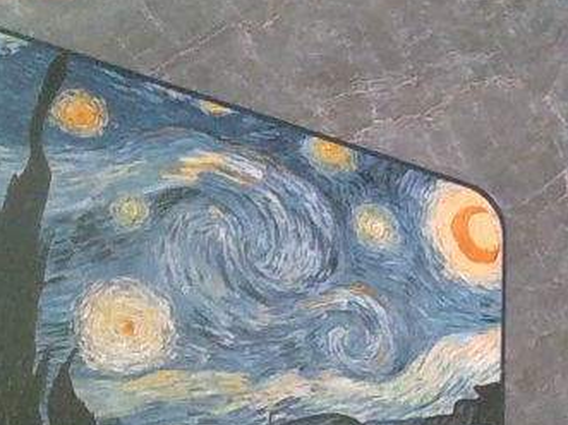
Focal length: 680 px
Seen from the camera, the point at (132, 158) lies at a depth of 17.9 cm.
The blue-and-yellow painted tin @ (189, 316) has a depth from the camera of 17.0 cm.
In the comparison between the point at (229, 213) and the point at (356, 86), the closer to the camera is the point at (229, 213).
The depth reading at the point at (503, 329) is 20.4 cm.
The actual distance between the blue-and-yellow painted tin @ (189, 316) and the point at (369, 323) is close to 5.1 cm.
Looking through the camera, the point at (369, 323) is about 18.7 cm away.
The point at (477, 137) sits 33.1 cm from the camera.
